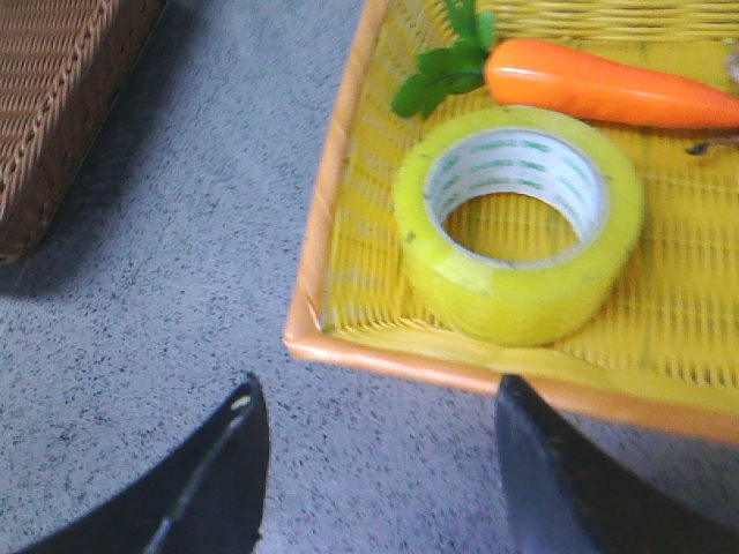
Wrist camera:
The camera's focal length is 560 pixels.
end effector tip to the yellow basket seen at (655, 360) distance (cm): 20.5
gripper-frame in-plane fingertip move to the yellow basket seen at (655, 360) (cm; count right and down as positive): (13.6, 6.7)
